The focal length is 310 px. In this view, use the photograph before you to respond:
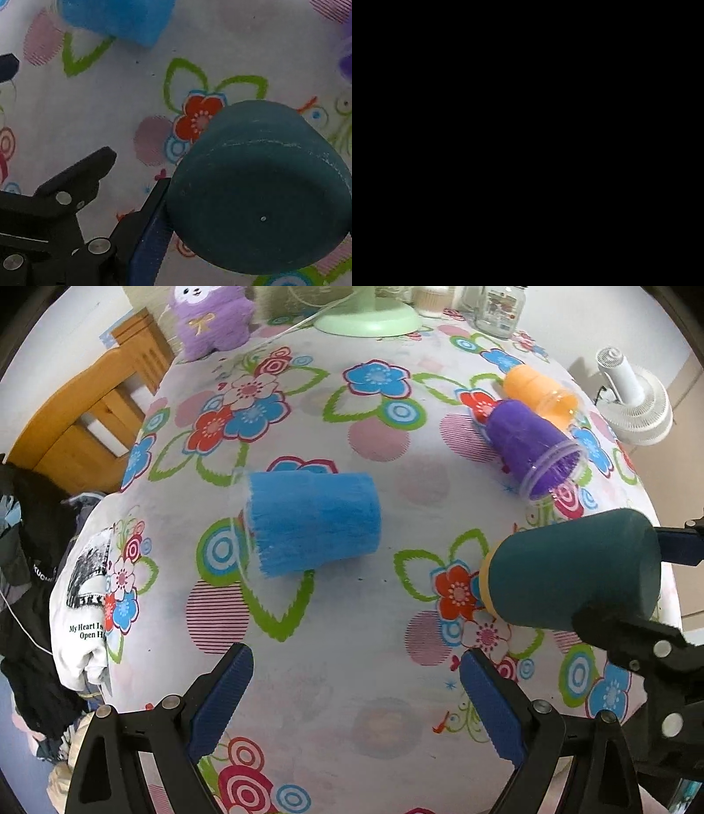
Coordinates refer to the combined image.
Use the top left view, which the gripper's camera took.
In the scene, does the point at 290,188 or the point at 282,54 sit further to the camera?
the point at 282,54

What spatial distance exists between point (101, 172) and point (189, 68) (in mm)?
111

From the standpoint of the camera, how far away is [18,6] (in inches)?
11.46

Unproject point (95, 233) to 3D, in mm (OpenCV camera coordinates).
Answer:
(-69, 74, 244)

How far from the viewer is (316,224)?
0.09 m

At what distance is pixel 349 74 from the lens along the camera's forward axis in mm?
183

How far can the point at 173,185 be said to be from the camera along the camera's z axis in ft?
0.32

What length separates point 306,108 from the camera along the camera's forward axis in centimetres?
20.3

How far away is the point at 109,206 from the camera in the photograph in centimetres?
24.1

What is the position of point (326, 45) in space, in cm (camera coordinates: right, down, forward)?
(10.8, -7.1, 20.1)

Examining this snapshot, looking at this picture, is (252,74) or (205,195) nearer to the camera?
(205,195)

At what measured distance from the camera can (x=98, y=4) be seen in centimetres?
19.5

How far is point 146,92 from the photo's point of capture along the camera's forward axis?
0.780 feet

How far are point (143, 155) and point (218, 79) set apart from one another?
0.259ft

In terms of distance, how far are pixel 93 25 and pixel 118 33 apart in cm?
2.0

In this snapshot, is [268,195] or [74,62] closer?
[268,195]
